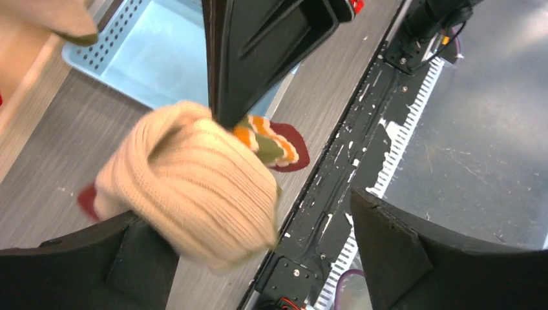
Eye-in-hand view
1. If the robot picked up the beige sock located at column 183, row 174, which way would it have to carry it in the image to reach the blue basket located at column 145, row 59, down or up?
Up.
2. To reach where the blue basket located at column 145, row 59 sits, must the beige sock move closer to the camera or farther from the camera?
Farther.
3. Looking at this shot, are the fingertips on the left side of the beige sock? Write 1 for yes and 0 for no.
0
4. Based on the image, should the gripper go right or left to line up with the blue basket located at column 145, row 59?
Left.
